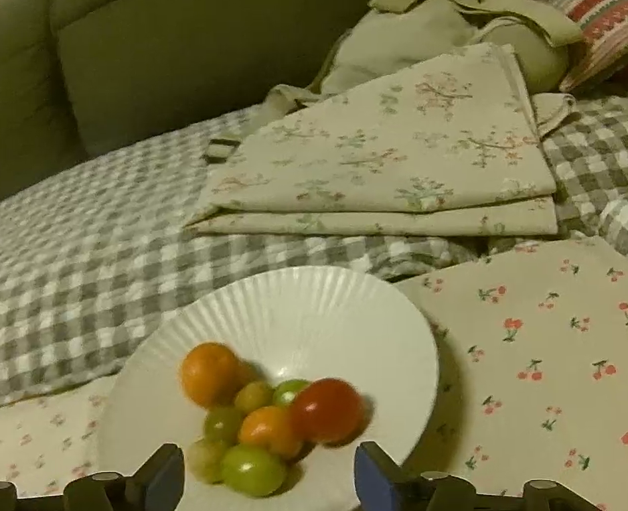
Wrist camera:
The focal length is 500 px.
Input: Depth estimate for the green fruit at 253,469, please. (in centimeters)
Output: Roughly 23.2 cm.
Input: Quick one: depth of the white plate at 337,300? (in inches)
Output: Roughly 13.0 in.
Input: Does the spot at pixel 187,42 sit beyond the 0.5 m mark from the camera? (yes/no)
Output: Yes.
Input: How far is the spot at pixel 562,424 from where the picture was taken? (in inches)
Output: Roughly 9.0 in.
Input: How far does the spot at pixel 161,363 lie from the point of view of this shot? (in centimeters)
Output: Roughly 33.2 cm.
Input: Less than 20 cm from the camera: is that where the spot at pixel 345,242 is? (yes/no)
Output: No.
